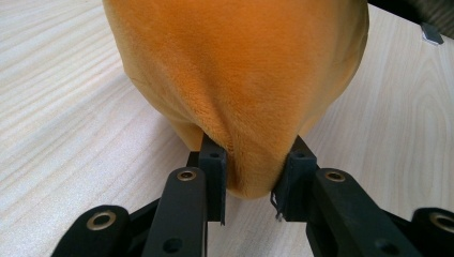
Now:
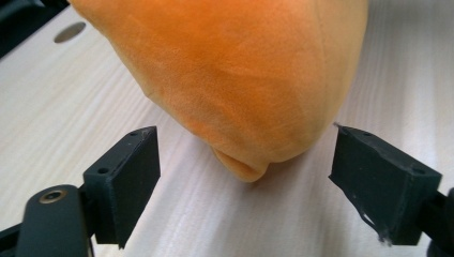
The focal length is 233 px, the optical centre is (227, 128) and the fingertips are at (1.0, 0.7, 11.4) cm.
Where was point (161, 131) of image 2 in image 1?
[112, 104]
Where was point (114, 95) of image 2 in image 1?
[65, 42]
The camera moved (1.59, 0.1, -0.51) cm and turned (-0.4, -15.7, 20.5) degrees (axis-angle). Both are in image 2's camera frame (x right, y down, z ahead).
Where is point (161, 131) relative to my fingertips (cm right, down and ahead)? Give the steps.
Match in image 1: (112, 104)
Lens distortion: small
With the camera's turn undone = (112, 104) rotated by (0.4, 15.7, -20.5) degrees = (181, 132)
Parallax in x = 181 − 161 = 20 px
Pixels from centre = 181 − 227 = -46 px
Depth = (focal length × move right − pixels from centre × move ahead) / parallax = (233 × 1.59 − (-46) × (-0.51)) / 20 = (370.47 − 23.46) / 20 = 347.01 / 20 = 17.4 cm
Right of the camera = (x − centre x) × depth / focal length = (161 − 227) × 17.4 / 233 = -4.9 cm
Down from the camera = (y − centre y) × depth / focal length = (131 − 128) × 17.4 / 233 = 0.2 cm
From the fingertips = (right, down, depth) − fingertips = (-4.9, 0.2, 17.4) − (1.0, 0.7, 11.4) = (-5.9, -0.5, 6.0) cm
Between the fingers? no
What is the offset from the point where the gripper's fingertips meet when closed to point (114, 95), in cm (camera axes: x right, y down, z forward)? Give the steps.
Match in image 1: (65, 42)
Lens distortion: small
With the camera's turn undone = (65, 42) rotated by (0.4, 15.7, -20.5) degrees = (129, 96)
Parallax in x = 129 − 114 = 15 px
Pixels from centre = 129 − 227 = -98 px
Depth = (focal length × move right − pixels from centre × move ahead) / parallax = (233 × 1.59 − (-98) × (-0.51)) / 15 = (370.47 − 49.98) / 15 = 320.49 / 15 = 21.4 cm
Right of the camera = (x − centre x) × depth / focal length = (114 − 227) × 21.4 / 233 = -10.4 cm
Down from the camera = (y − centre y) × depth / focal length = (95 − 128) × 21.4 / 233 = -3.0 cm
From the fingertips = (right, down, depth) − fingertips = (-10.4, -3.0, 21.4) − (1.0, 0.7, 11.4) = (-11.4, -3.7, 10.0) cm
Between the fingers? no
